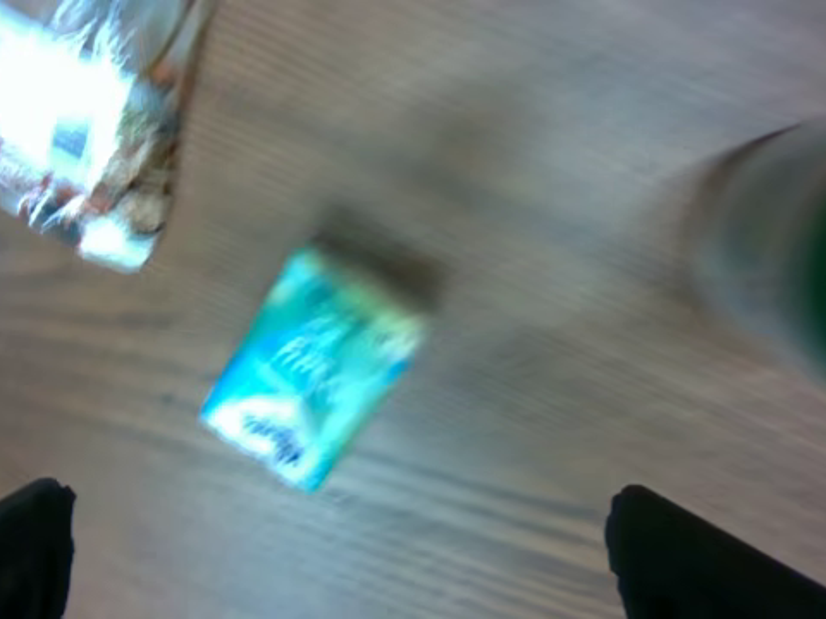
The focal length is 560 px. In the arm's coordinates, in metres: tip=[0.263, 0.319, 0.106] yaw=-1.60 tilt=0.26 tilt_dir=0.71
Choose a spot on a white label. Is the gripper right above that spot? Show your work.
White label: at (43, 91)
Going straight down, the gripper lands at: (404, 354)
Error right in the image ≈ -0.112 m
Error up in the image ≈ 0.081 m
Image right, in the arm's axes = (cos(yaw), sin(yaw)) = (cos(-1.60), sin(-1.60)) = (-0.029, -1.000)
Image up, in the arm's axes = (-sin(yaw), cos(yaw)) = (1.000, -0.029)
Move = error right × image right + error up × image up = -0.112 × (-0.029, -1.000) + 0.081 × (1.000, -0.029) = (0.084, 0.110) m
Goal = tip + move = (0.263, 0.319) + (0.084, 0.110) = (0.347, 0.429) m
Distance to move = √(0.084² + 0.110²) = 0.138 m
Lined up (within 0.02 m)? 0.138 ≥ 0.02, so no
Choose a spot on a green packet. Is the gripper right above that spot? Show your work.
Green packet: at (319, 361)
Going straight down, the gripper lands at: (404, 354)
Error right in the image ≈ -0.028 m
Error up in the image ≈ -0.004 m
Image right, in the arm's axes = (cos(yaw), sin(yaw)) = (cos(-1.60), sin(-1.60)) = (-0.029, -1.000)
Image up, in the arm's axes = (-sin(yaw), cos(yaw)) = (1.000, -0.029)
Move = error right × image right + error up × image up = -0.028 × (-0.029, -1.000) + (-0.004) × (1.000, -0.029) = (-0.003, 0.028) m
Goal = tip + move = (0.263, 0.319) + (-0.003, 0.028) = (0.260, 0.347) m
Distance to move = √((-0.003)² + 0.028²) = 0.028 m
Lined up (within 0.02 m)? 0.028 ≥ 0.02, so no
